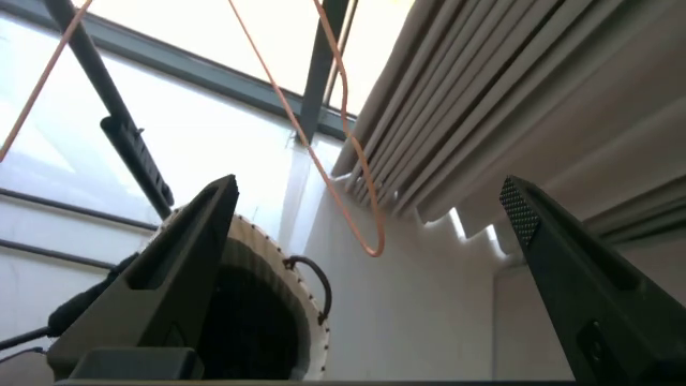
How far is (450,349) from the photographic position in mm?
1154

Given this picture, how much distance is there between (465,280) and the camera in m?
1.224

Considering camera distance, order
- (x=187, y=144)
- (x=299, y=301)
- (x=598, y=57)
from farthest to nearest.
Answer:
1. (x=187, y=144)
2. (x=299, y=301)
3. (x=598, y=57)

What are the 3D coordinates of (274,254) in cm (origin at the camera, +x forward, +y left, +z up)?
(75.6, 14.2, -13.4)

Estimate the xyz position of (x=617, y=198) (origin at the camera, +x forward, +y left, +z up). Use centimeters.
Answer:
(84.8, -69.0, -1.4)

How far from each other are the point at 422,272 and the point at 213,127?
877 millimetres

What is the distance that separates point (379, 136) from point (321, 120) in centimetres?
34.6

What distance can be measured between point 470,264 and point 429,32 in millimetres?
864

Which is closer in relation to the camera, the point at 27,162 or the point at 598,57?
the point at 598,57

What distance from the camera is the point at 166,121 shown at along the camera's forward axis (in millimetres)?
1160

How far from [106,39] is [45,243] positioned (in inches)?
28.25

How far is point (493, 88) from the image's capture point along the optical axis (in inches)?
27.78

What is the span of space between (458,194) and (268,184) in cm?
61.3

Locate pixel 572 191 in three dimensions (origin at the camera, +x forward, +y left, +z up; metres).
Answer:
(0.909, -0.617, 0.005)

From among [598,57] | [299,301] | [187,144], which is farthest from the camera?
[187,144]

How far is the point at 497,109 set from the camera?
0.749 metres

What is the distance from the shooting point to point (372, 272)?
115.5 cm

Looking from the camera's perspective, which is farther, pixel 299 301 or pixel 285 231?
pixel 285 231

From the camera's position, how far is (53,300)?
35.35 inches

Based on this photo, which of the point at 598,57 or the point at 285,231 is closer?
the point at 598,57

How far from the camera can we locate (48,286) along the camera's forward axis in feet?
2.978

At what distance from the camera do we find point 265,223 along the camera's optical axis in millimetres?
1134

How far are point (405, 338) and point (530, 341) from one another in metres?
0.391
